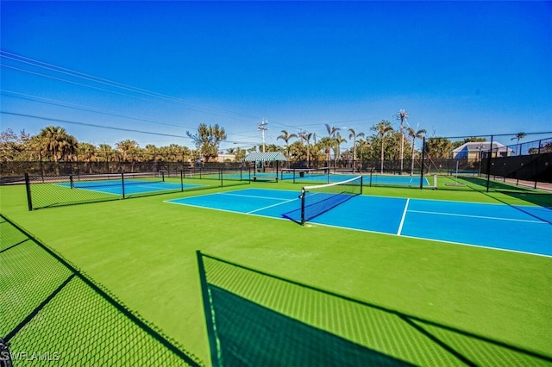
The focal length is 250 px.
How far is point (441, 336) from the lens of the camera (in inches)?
113

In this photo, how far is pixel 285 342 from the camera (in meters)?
2.83

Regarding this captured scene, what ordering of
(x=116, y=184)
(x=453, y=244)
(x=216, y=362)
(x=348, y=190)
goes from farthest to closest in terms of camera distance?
(x=116, y=184)
(x=348, y=190)
(x=453, y=244)
(x=216, y=362)

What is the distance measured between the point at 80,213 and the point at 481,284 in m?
12.5

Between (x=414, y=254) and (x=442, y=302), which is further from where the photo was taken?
(x=414, y=254)

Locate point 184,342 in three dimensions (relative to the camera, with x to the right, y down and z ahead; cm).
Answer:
(-104, 180, 281)

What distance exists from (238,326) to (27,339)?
8.03 ft

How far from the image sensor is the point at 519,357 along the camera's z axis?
2.57 metres

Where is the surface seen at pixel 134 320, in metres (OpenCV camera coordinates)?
(-1.81, 1.77, 3.19)

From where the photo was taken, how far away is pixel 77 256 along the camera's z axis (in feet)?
17.7

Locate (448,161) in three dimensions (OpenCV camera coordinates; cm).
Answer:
(2579, -330, 3719)

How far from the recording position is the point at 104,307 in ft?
11.4

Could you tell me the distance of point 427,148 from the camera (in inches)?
2510

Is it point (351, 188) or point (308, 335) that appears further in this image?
point (351, 188)

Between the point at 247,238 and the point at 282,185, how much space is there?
14.6 metres

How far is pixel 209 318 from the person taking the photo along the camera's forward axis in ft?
10.6

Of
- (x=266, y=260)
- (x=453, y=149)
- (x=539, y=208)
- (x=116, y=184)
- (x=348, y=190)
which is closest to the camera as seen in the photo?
(x=266, y=260)

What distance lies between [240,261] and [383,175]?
3594cm

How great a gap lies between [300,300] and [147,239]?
4767 mm

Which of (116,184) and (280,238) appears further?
(116,184)

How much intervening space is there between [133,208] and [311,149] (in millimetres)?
46428

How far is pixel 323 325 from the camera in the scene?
3.10 metres

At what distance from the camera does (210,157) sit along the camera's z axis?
199 ft
